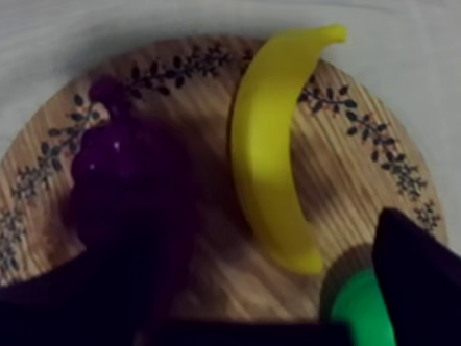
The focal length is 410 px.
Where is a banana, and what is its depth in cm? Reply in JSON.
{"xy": [286, 59], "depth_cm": 21.2}
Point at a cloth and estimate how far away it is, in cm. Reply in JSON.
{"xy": [27, 15], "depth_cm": 19.9}
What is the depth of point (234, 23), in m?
0.238
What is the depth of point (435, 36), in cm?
28.2
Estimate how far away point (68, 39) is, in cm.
20.7
